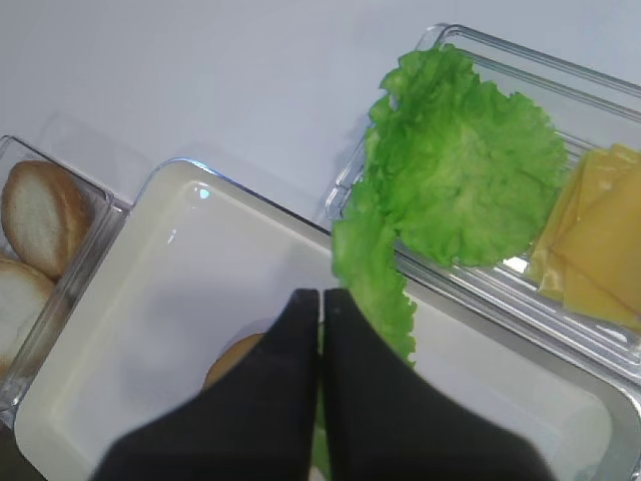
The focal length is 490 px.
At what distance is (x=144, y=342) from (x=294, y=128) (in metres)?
0.202

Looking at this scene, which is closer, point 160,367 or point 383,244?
point 383,244

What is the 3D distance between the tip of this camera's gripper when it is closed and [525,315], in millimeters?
192

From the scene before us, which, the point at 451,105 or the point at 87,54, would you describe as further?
the point at 87,54

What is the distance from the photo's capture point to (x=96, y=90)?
0.458 m

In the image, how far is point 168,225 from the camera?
39.6cm

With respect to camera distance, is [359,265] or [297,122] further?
[297,122]

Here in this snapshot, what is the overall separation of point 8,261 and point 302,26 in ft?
0.980

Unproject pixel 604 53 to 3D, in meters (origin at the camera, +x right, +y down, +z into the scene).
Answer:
(0.183, -0.112, 0.322)

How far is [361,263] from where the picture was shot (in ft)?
0.501

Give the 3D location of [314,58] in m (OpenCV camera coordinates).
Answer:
(-0.007, -0.133, 0.391)

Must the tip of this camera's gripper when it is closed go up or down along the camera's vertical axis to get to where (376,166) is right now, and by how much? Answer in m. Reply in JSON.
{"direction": "up", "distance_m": 0.057}

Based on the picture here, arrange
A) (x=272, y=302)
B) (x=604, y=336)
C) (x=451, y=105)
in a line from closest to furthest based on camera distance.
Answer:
(x=604, y=336) → (x=451, y=105) → (x=272, y=302)

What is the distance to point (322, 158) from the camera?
369 mm

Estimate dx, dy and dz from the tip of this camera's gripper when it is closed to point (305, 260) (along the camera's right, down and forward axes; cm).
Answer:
(-1.2, 0.0, 23.1)

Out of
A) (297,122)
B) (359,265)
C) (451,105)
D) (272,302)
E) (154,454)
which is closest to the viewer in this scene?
(154,454)

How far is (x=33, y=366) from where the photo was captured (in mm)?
375

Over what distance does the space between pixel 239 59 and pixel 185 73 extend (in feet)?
0.172

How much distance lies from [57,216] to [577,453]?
1.258 ft

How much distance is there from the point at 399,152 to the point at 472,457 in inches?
9.30

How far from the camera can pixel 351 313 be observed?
102 mm

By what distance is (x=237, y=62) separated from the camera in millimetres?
414

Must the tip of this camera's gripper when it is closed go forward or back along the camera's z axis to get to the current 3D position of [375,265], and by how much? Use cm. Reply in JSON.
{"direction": "forward", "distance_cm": 3.4}

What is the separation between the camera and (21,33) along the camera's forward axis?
1.678 feet

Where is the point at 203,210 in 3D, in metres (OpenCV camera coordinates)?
(-0.095, -0.012, 0.389)

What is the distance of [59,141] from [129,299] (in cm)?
17.7

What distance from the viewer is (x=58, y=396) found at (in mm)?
391
